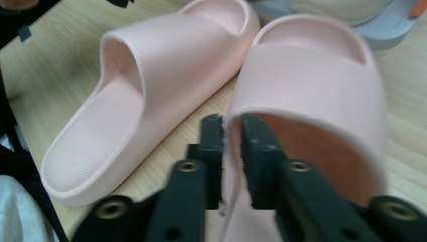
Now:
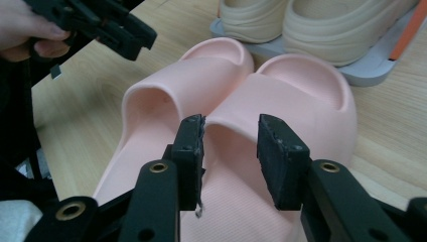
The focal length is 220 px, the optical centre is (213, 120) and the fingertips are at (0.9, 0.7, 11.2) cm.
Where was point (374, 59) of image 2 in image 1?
[391, 18]
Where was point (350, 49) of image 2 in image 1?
[367, 5]
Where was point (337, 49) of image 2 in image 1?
[353, 5]
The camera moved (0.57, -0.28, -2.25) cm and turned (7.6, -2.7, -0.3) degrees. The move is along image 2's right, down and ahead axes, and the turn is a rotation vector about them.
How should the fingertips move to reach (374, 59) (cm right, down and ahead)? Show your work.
In image 1: (391, 18)
Lens distortion: small
Without the rotation = (391, 18) rotated by (-7.6, 2.7, 0.3) degrees = (399, 49)
Parallax in x = 399 − 374 = 25 px
Pixels from centre = 399 − 213 = 186 px
Depth = (focal length × move right − pixels from centre × move ahead) / parallax = (220 × 0.57 − 186 × (-2.25)) / 25 = (125.4 − (-418.5)) / 25 = 543.9 / 25 = 21.8 cm
Right of the camera ≈ 16.2 cm
Down from the camera ≈ -6.1 cm
Offset = (right, down, depth) − fingertips = (16.2, -6.1, 21.8) − (0.9, 0.7, 11.2) = (15.3, -6.8, 10.6) cm
Is that point where the fingertips would close? no
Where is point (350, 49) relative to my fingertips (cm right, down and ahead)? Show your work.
In image 1: (367, 5)
Lens distortion: small
Without the rotation = (367, 5) rotated by (-7.6, 2.7, 0.3) degrees = (374, 38)
Parallax in x = 374 − 350 = 24 px
Pixels from centre = 374 − 213 = 161 px
Depth = (focal length × move right − pixels from centre × move ahead) / parallax = (220 × 0.57 − 161 × (-2.25)) / 24 = (125.4 − (-362.25)) / 24 = 487.65 / 24 = 20.3 cm
Right of the camera ≈ 12.9 cm
Down from the camera ≈ -6.6 cm
Offset = (right, down, depth) − fingertips = (12.9, -6.6, 20.3) − (0.9, 0.7, 11.2) = (12.0, -7.3, 9.1) cm
Is that point where the fingertips would close? no
